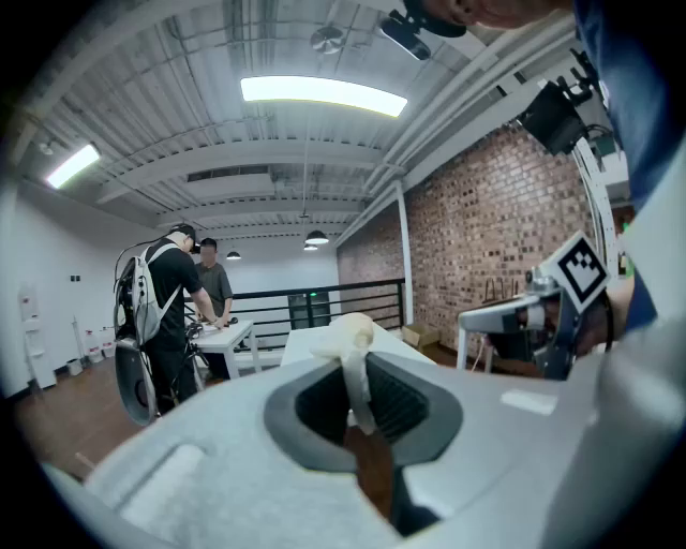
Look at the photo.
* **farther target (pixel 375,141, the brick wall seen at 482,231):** pixel 375,141
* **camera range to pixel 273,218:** 449 cm
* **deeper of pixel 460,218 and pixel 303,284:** pixel 303,284
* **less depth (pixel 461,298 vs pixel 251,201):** pixel 461,298
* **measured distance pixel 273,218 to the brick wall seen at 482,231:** 497 cm
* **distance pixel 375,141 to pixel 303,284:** 515 cm
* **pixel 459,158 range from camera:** 130 cm
